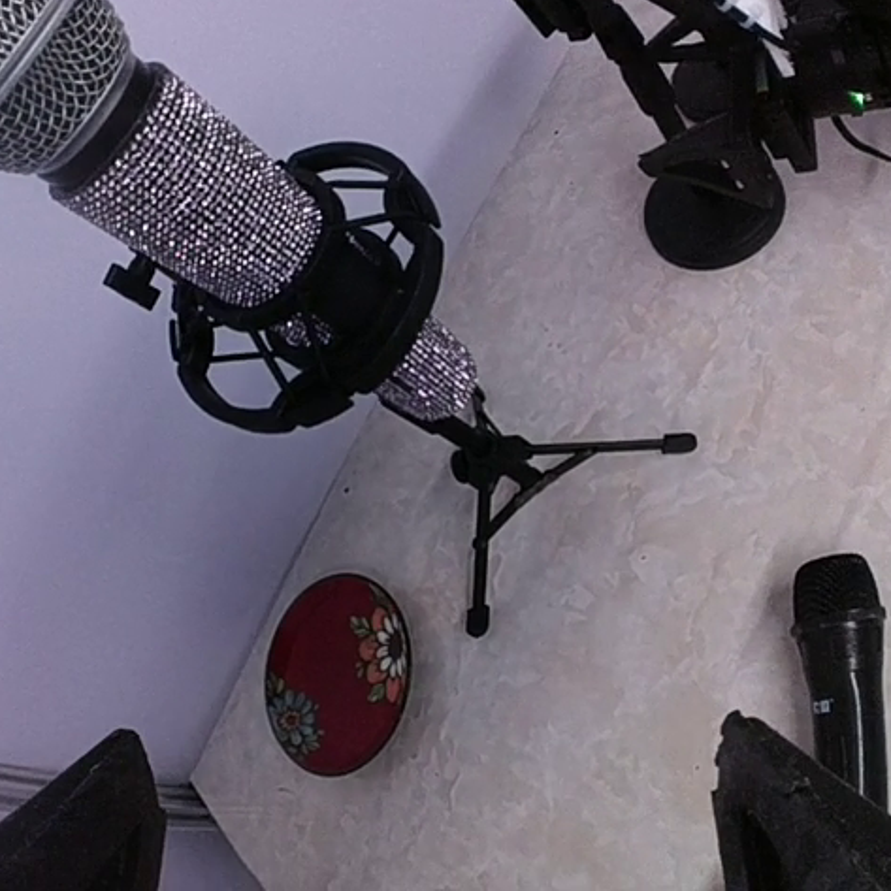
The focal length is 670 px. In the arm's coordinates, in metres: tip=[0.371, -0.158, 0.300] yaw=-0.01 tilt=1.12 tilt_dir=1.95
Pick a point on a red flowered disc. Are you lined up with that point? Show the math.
Red flowered disc: at (340, 673)
Spot straight below the gripper: (776, 751)
Gap right in the picture ≈ -0.311 m
Gap up in the picture ≈ 0.092 m
Picture right, in the arm's axes = (cos(yaw), sin(yaw)) = (cos(-0.01), sin(-0.01)) = (1.000, -0.010)
Picture up, in the arm's axes = (-sin(yaw), cos(yaw)) = (0.010, 1.000)
Move = gap right × picture right + gap up × picture up = -0.311 × (1.000, -0.010) + 0.092 × (0.010, 1.000) = (-0.310, 0.095) m
Target = tip + move = (0.371, -0.158) + (-0.310, 0.095) = (0.061, -0.063) m
Distance to move = √((-0.310)² + 0.095²) = 0.324 m
Lined up (within 0.02 m)? 0.324 ≥ 0.02, so no
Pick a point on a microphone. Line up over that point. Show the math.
Microphone: at (837, 609)
Spot straight below the gripper: (776, 751)
Gap right in the picture ≈ 0.048 m
Gap up in the picture ≈ 0.059 m
Picture right, in the arm's axes = (cos(yaw), sin(yaw)) = (cos(-0.01), sin(-0.01)) = (1.000, -0.010)
Picture up, in the arm's axes = (-sin(yaw), cos(yaw)) = (0.010, 1.000)
Move = gap right × picture right + gap up × picture up = 0.048 × (1.000, -0.010) + 0.059 × (0.010, 1.000) = (0.049, 0.059) m
Target = tip + move = (0.371, -0.158) + (0.049, 0.059) = (0.420, -0.099) m
Distance to move = √(0.049² + 0.059²) = 0.077 m
Lined up already (within 0.02 m)? 0.077 ≥ 0.02, so no
